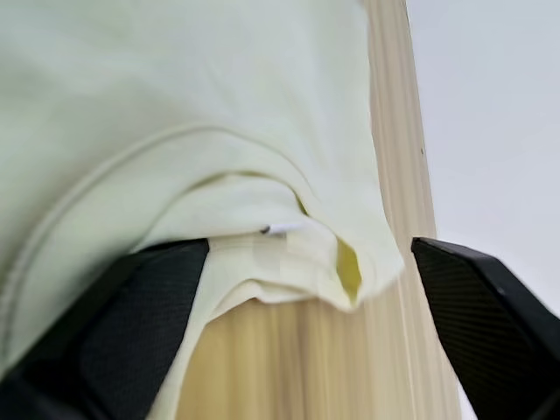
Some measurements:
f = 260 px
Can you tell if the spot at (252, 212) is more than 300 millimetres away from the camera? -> No
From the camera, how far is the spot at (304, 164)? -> 156 millimetres
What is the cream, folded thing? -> A piece of cloth
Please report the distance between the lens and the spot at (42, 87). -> 88 millimetres
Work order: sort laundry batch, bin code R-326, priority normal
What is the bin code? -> R-326
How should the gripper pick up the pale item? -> Gently pinch a loose fold
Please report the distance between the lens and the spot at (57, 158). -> 87 millimetres
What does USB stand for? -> Universal Serial Bus
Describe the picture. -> A pale cream cloth with folds and a seam lies on a light wooden surface, with two black gripper fingers near it.
